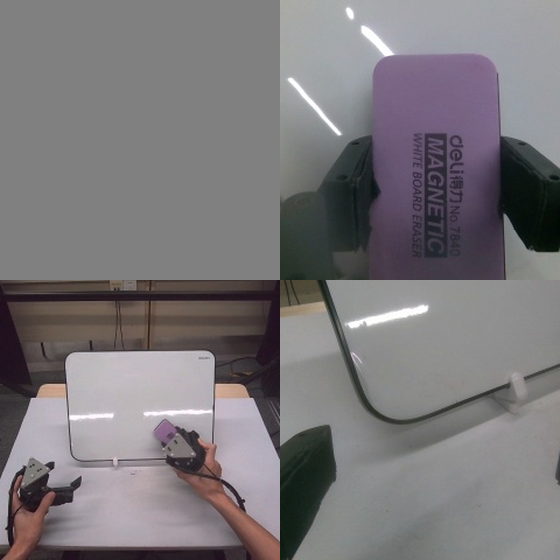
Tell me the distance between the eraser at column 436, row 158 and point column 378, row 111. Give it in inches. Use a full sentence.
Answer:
Measured point to point, the eraser at column 436, row 158 and point column 378, row 111 are 1.0in apart.
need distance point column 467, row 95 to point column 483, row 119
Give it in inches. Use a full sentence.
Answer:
A straight line from point column 467, row 95 to point column 483, row 119 would be 0.4in long.
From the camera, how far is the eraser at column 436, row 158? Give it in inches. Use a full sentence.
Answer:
From the viewpoint of this photo, the eraser at column 436, row 158 is 3.5in away.
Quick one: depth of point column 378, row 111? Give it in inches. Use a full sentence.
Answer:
From where the picture was taken, point column 378, row 111 is about 3.5in away.
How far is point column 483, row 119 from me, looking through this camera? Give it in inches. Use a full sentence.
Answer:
The photo places point column 483, row 119 at a depth of 3.5in.
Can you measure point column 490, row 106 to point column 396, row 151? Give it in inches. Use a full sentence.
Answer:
The direct distance between point column 490, row 106 and point column 396, row 151 works out to 1.4in.
